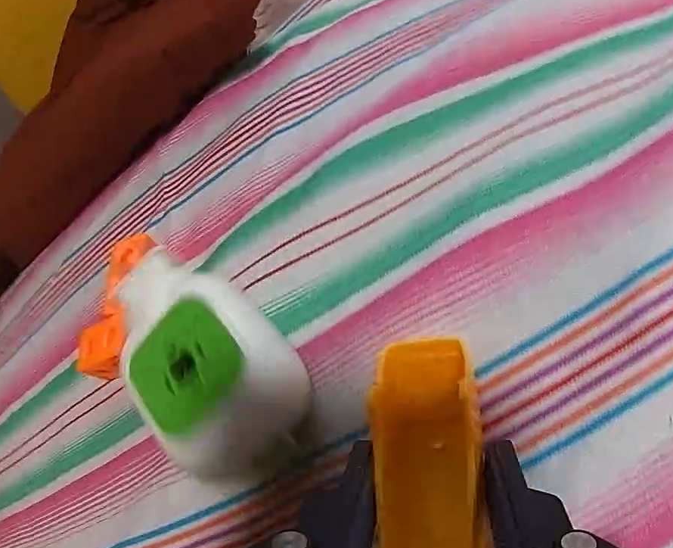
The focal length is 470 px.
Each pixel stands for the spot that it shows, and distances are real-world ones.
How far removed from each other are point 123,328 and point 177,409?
73 mm

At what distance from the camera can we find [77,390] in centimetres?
20.7

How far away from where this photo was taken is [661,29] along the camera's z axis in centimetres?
14.8

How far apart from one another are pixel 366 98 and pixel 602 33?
110 millimetres

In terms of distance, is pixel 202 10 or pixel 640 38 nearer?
pixel 640 38

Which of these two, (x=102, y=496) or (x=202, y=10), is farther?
(x=202, y=10)

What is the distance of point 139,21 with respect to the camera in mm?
246

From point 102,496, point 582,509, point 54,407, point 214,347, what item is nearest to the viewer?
point 582,509

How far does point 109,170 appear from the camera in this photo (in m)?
0.27

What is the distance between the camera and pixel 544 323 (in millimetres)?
121

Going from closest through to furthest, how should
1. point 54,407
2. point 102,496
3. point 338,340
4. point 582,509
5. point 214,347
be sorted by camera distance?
point 582,509, point 214,347, point 338,340, point 102,496, point 54,407

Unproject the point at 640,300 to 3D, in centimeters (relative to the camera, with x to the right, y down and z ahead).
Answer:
(8.4, 0.6, 11.0)

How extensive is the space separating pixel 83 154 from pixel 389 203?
20.7 cm

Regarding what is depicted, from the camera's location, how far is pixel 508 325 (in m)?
0.13

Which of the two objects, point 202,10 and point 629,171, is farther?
point 202,10

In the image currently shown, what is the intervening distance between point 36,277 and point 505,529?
12.93 inches

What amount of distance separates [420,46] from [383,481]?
7.41 inches

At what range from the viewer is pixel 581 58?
0.520 ft

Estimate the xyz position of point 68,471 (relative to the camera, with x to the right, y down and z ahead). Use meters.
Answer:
(-0.139, 0.090, 0.188)

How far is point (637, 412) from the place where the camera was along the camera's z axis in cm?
9.8

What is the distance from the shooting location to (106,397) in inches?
7.63

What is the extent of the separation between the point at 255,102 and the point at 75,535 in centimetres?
23.3

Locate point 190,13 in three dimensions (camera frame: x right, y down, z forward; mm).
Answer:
(-86, -143, 218)
